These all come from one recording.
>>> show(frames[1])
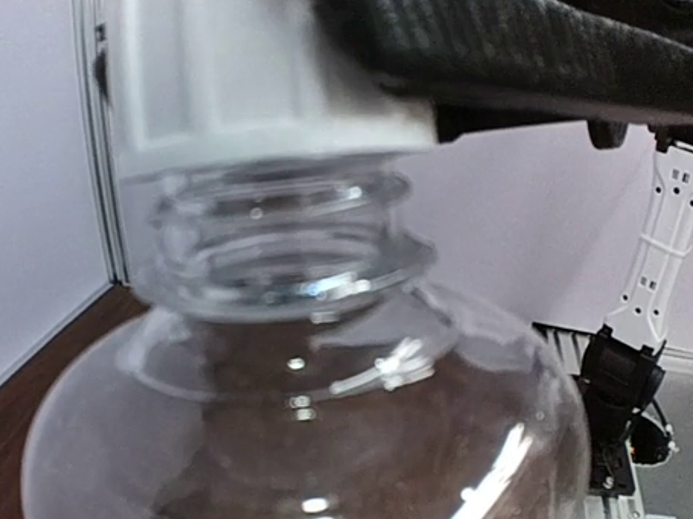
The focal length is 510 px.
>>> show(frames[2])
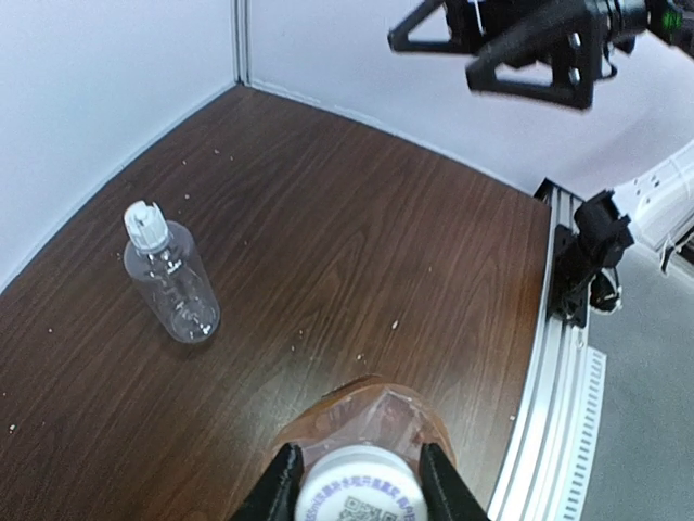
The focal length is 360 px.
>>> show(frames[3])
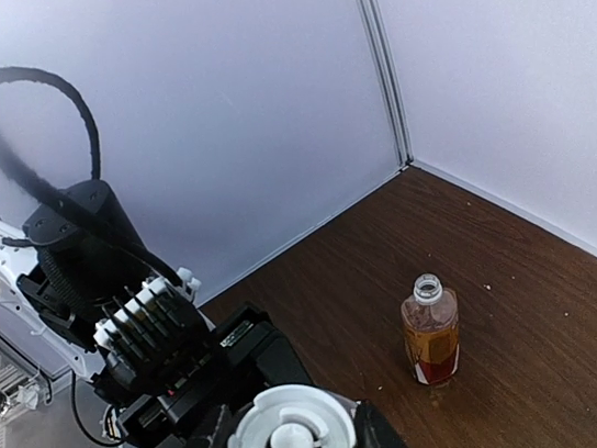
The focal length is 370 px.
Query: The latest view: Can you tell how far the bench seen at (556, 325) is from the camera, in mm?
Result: 446 mm.
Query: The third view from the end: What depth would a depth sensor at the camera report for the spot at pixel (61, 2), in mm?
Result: 625 mm.
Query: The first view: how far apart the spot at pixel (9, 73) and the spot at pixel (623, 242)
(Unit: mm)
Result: 880 mm.
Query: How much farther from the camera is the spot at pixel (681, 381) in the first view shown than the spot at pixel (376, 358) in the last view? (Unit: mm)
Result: 104 mm.
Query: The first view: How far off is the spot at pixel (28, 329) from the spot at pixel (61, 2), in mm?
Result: 495 mm.
